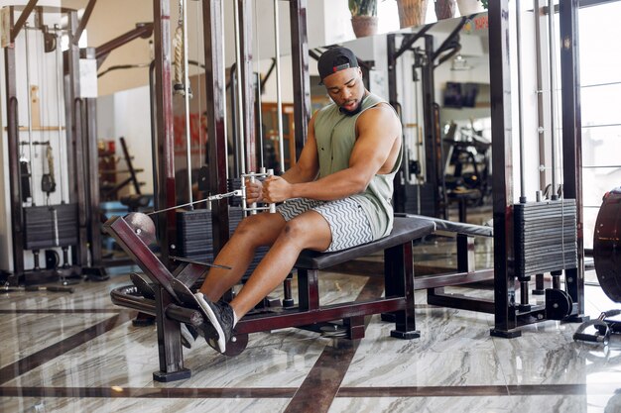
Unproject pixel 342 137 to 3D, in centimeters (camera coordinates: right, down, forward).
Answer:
(14, -29, 335)

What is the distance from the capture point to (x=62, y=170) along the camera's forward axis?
633cm

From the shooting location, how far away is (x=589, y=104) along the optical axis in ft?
18.4

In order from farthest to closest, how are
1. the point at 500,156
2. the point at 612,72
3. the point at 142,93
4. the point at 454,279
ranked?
the point at 142,93, the point at 612,72, the point at 454,279, the point at 500,156

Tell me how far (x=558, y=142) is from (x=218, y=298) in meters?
3.22

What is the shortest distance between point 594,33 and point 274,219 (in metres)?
3.35

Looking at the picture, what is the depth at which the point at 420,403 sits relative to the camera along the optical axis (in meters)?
2.53

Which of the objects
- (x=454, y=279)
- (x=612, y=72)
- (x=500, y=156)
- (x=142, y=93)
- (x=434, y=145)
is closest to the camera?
(x=500, y=156)

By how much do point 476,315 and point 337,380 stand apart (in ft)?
4.61

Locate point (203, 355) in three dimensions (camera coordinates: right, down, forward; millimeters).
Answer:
(-449, 626, 3342)

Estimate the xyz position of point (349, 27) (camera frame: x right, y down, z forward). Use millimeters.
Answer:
(324, -1484, 6562)

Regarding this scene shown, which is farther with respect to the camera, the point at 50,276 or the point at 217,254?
the point at 50,276

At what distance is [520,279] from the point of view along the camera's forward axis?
349 centimetres

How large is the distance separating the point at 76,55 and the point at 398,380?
13.5ft

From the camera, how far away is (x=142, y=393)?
2775 mm

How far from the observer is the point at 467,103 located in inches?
458

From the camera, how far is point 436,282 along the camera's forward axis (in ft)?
13.1

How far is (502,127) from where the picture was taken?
3.43 meters

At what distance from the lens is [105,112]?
1240 centimetres

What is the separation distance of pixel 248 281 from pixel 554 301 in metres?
1.45

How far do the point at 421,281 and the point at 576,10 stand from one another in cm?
150

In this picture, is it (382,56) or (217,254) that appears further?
(382,56)

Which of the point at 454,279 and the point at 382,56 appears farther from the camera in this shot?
the point at 382,56
